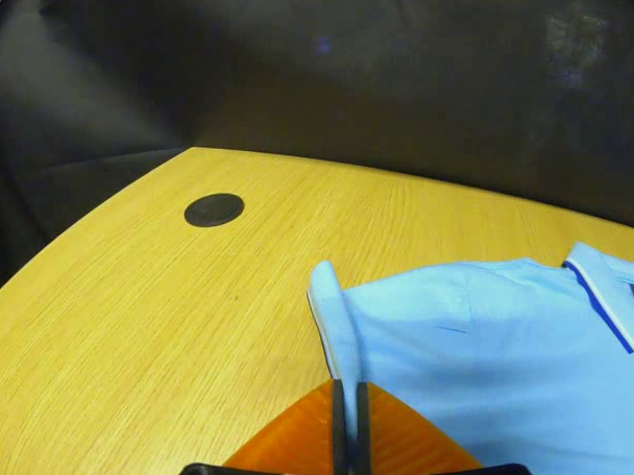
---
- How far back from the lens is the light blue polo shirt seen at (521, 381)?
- 5.5 inches
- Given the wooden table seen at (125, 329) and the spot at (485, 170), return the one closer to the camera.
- the wooden table seen at (125, 329)
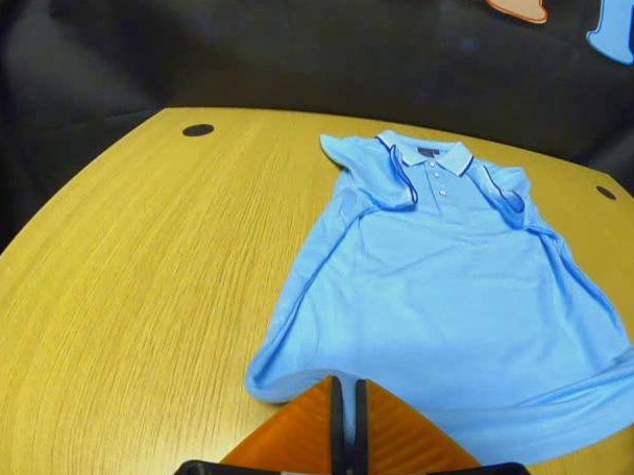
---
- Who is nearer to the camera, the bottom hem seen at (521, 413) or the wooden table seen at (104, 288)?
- the bottom hem
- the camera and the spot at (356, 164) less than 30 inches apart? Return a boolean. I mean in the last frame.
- true
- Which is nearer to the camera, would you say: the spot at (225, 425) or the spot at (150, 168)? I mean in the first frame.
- the spot at (225, 425)
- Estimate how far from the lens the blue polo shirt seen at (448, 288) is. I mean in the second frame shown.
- 10.9 inches
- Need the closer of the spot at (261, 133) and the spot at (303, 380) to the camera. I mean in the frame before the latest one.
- the spot at (303, 380)
